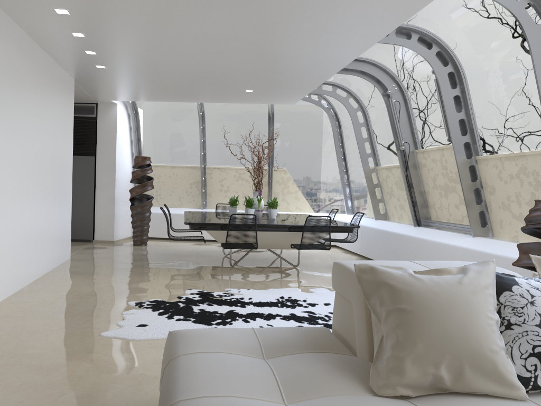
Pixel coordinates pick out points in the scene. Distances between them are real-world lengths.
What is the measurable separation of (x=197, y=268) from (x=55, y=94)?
126 inches

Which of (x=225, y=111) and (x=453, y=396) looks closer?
(x=453, y=396)

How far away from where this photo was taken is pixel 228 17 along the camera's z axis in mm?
4575

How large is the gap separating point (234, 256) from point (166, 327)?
4.45 metres

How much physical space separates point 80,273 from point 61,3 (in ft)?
11.7

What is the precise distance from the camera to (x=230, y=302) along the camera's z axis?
5042 mm

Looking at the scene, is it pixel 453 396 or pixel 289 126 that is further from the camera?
pixel 289 126

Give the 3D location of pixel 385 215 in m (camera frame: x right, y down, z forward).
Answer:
(2.21, 0.24, 8.97)

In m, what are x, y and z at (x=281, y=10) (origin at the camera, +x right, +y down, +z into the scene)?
(0.11, -1.79, 4.37)

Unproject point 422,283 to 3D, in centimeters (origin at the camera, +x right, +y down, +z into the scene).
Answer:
(62, 33, 191)

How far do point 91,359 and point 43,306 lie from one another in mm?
1671

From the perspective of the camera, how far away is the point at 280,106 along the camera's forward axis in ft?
33.4

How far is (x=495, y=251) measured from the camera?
5121 mm

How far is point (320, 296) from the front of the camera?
544 centimetres

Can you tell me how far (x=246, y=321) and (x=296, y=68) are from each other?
364cm

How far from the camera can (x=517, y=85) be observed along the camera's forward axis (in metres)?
4.94

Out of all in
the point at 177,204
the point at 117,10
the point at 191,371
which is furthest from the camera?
the point at 177,204

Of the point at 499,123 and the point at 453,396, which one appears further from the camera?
the point at 499,123

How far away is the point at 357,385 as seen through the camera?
1840 mm

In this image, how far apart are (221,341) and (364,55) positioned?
5.65 m

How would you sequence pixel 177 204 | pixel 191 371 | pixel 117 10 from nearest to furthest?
1. pixel 191 371
2. pixel 117 10
3. pixel 177 204

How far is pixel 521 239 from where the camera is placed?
17.8 feet

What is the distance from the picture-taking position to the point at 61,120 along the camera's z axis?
6.90 metres
